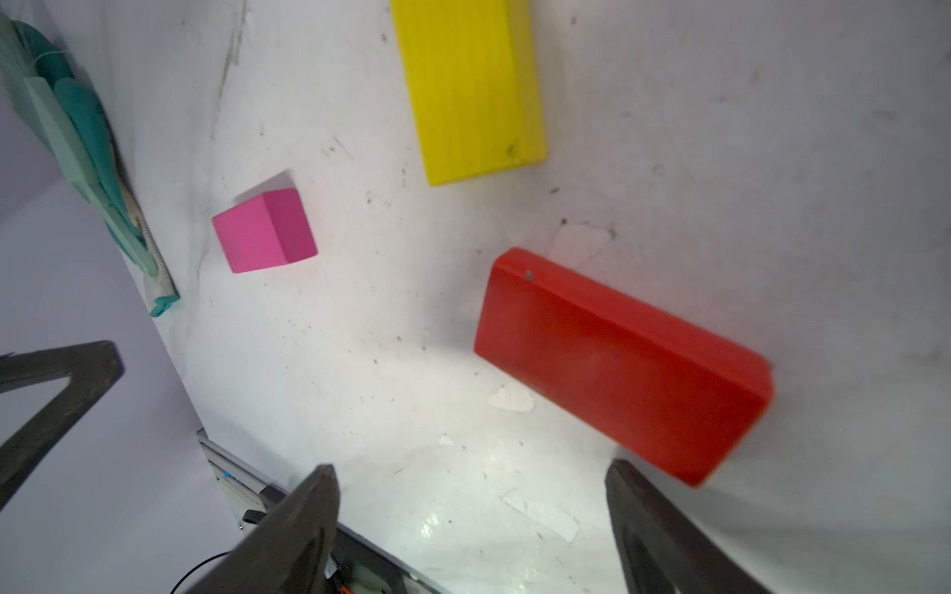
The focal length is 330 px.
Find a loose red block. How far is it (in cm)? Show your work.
Position in the image: (624, 364)
Edge pixels: (587, 422), (646, 304)
Apparent span = sqrt((646 - 587)^2 + (422 - 304)^2) = 132 px
True span: about 3.1 cm
Depth = focal length * true span / apparent span = 330 * 3.1 / 132 = 7.8 cm
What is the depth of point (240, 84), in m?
0.144
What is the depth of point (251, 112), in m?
0.145
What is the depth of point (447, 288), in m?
0.115
